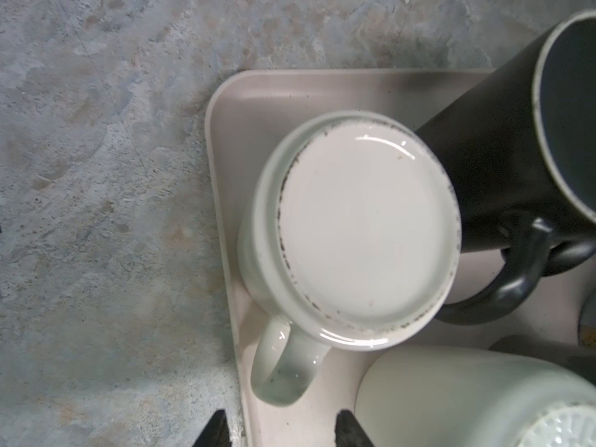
[request] I want to add a text label beside the black mug on its side facing the gripper. Should it go to the right or left of the black mug?
[reply] left
[request] Suppose you trimmed away the left half of the picture. Would most of the black mug remain?
[reply] yes
